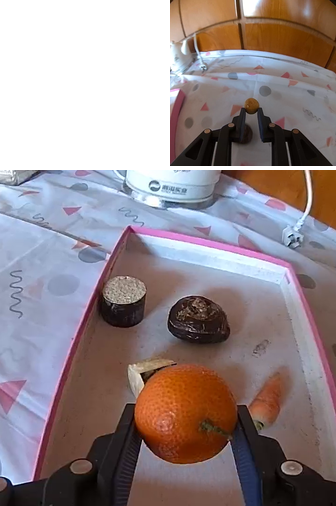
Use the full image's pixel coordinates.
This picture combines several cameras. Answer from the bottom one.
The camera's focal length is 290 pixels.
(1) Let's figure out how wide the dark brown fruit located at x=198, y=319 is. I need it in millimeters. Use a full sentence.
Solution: The real width of the dark brown fruit located at x=198, y=319 is roughly 48 millimeters.
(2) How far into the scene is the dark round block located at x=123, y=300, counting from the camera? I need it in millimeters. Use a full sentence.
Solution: As far as I can tell, the dark round block located at x=123, y=300 is 211 millimeters from the camera.
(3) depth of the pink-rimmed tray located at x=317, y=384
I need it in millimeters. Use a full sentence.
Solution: From the lens, the pink-rimmed tray located at x=317, y=384 is about 217 millimeters away.
